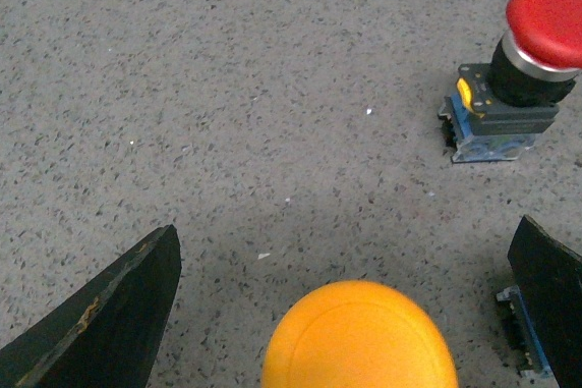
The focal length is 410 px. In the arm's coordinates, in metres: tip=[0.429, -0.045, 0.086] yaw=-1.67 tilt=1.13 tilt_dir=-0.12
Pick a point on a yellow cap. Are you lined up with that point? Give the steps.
Yellow cap: at (359, 337)
Spot straight below the gripper: (314, 300)
Offset right in the picture ≈ 0.002 m
Offset up in the picture ≈ -0.026 m
Picture right, in the arm's axes = (cos(yaw), sin(yaw)) = (cos(-1.67), sin(-1.67)) = (-0.099, -0.995)
Picture up, in the arm's axes = (-sin(yaw), cos(yaw)) = (0.995, -0.099)
Move = offset right × picture right + offset up × picture up = 0.002 × (-0.099, -0.995) + (-0.026) × (0.995, -0.099) = (-0.026, 0.001) m
Target = tip + move = (0.429, -0.045) + (-0.026, 0.001) = (0.403, -0.044) m
Length of the move = √((-0.026)² + 0.001²) = 0.026 m
Lined up (within 0.02 m)? 0.026 ≥ 0.02, so no
